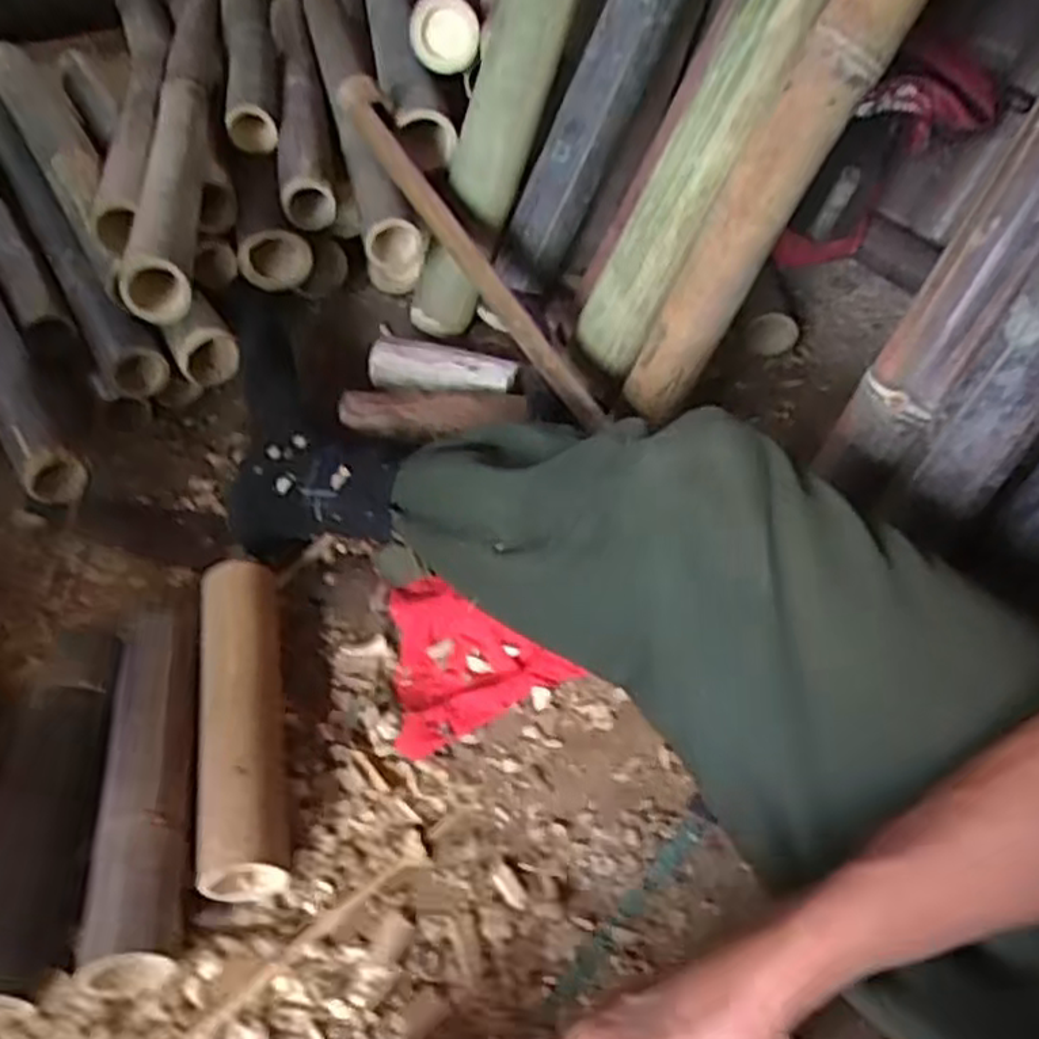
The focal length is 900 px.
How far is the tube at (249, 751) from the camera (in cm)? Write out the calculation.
Opposite edges: (242, 561), (242, 903)
Real size: about 25.5 cm
Size in pixels = 903 - 561 = 342 px
Distance from the camera = focal length * real size / size in pixels = 900 * 25.5 / 342 = 67.1 cm
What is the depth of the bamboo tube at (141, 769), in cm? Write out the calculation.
Opposite edges: (180, 598), (121, 991)
Real size: about 28.2 cm
Size in pixels = sqrt((180 - 121)^2 + (991 - 598)^2) = 397 px
Distance from the camera = focal length * real size / size in pixels = 900 * 28.2 / 397 = 63.9 cm
